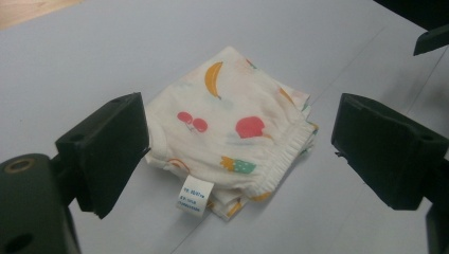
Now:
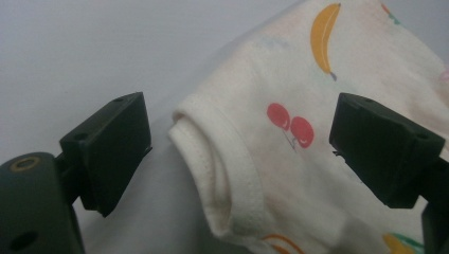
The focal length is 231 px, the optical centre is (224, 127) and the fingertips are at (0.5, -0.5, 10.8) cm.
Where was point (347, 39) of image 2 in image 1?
[227, 79]
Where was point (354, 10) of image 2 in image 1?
[231, 64]
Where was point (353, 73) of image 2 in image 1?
[231, 95]
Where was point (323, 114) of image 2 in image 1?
[213, 116]
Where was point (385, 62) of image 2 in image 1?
[250, 88]
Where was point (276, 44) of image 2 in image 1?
[185, 85]
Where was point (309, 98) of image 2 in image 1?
[205, 109]
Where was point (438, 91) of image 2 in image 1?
[276, 99]
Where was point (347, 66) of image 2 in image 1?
[228, 92]
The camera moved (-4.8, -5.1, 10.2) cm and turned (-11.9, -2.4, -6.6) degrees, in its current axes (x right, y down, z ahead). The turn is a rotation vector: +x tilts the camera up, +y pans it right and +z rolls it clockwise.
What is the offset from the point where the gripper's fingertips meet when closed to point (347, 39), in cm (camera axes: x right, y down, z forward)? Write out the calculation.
Match in image 1: (227, 79)
Lens distortion: small
With the camera's turn undone = (227, 79) rotated by (11.9, 2.4, 6.6) degrees = (246, 27)
Shift in x = 246 - 347 = -101 px
Pixels from centre = 246 - 224 = 22 px
Depth = (focal length * move right - pixels from centre * move ahead) / shift = (231 * (-4.8) - 22 * 10.2) / (-101) = (-1108.8 - 224.4) / (-101) = -1333.2 / (-101) = 13.2 cm
Right of the camera = (x - centre x) * depth / focal length = (347 - 224) * 13.2 / 231 = 7.0 cm
Down from the camera = (y - centre y) * depth / focal length = (39 - 127) * 13.2 / 231 = -5.0 cm
Offset = (right, down, depth) - fingertips = (7.0, -5.0, 13.2) - (0.5, -0.5, 10.8) = (6.5, -4.5, 2.4) cm
Between the fingers? no
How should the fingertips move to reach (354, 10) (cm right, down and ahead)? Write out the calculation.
Match in image 1: (231, 64)
Lens distortion: small
With the camera's turn undone = (231, 64) rotated by (11.9, 2.4, 6.6) degrees = (252, 10)
Shift in x = 252 - 354 = -102 px
Pixels from centre = 252 - 224 = 28 px
Depth = (focal length * move right - pixels from centre * move ahead) / shift = (231 * (-4.8) - 28 * 10.2) / (-102) = (-1108.8 - 285.6) / (-102) = -1394.4 / (-102) = 13.7 cm
Right of the camera = (x - centre x) * depth / focal length = (354 - 224) * 13.7 / 231 = 7.7 cm
Down from the camera = (y - centre y) * depth / focal length = (10 - 127) * 13.7 / 231 = -6.9 cm
Offset = (right, down, depth) - fingertips = (7.7, -6.9, 13.7) - (0.5, -0.5, 10.8) = (7.2, -6.4, 2.9) cm
Between the fingers? no
